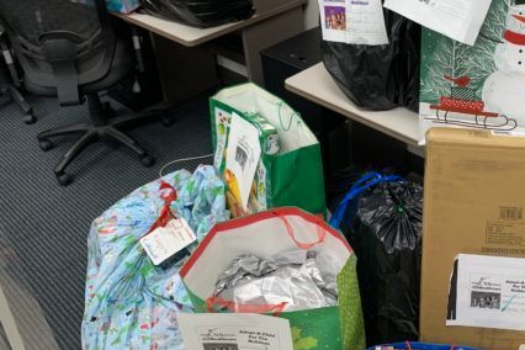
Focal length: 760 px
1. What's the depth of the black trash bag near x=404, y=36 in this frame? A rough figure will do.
1.8 m
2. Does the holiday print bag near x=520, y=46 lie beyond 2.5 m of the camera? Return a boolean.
False
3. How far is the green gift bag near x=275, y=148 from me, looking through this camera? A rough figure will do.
2.0 m
